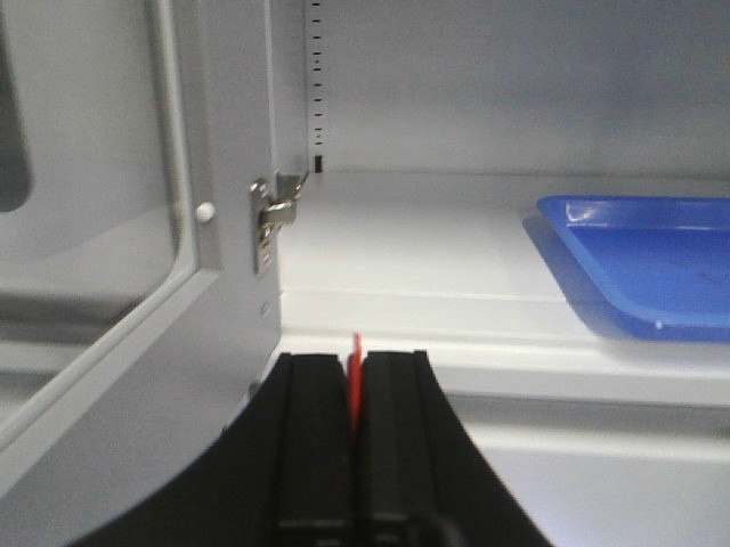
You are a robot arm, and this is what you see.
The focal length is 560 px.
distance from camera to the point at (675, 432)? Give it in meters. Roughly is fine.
0.39 metres
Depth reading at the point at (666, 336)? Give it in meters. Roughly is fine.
0.38 metres
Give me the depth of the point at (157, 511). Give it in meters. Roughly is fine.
0.07 metres
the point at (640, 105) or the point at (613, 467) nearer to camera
The point at (613, 467)
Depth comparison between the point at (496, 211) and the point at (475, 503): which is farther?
The point at (496, 211)
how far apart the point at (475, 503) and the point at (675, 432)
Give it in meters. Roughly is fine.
0.39 metres
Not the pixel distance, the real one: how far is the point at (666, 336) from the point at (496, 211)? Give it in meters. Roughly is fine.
0.26 metres
